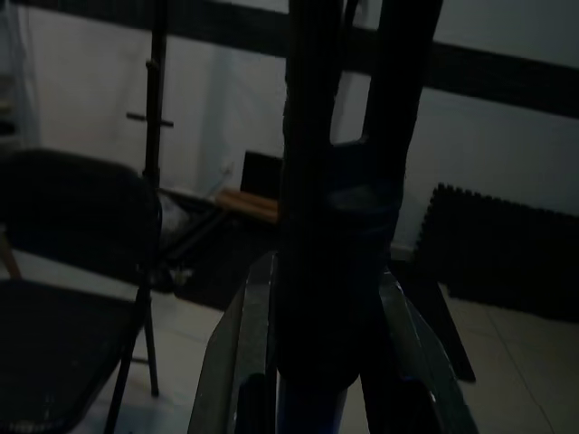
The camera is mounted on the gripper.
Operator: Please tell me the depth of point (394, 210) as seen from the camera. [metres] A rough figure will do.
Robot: 0.07
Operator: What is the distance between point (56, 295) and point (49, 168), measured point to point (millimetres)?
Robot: 314
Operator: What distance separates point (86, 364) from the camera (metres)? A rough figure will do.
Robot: 0.75
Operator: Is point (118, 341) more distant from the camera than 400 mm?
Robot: yes
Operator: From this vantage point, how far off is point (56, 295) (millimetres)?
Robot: 905
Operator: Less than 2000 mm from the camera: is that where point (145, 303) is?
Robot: yes
